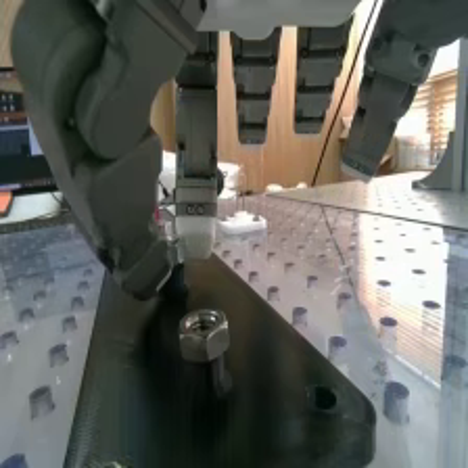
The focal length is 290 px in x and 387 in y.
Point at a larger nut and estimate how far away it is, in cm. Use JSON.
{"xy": [203, 335], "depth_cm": 7.1}
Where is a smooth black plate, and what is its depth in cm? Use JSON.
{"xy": [141, 406], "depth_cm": 7.3}
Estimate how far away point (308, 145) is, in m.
3.074
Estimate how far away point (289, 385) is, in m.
0.076
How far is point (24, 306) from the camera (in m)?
0.161
